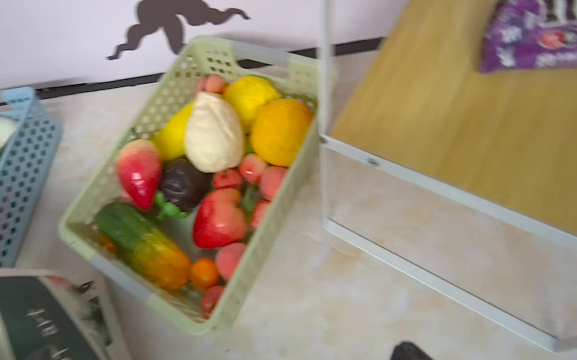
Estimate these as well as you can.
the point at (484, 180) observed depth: 9.0 inches
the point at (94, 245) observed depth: 13.3 inches
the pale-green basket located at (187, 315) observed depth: 11.4 inches
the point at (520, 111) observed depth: 9.7 inches
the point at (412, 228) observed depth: 15.3 inches
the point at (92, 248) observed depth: 12.7 inches
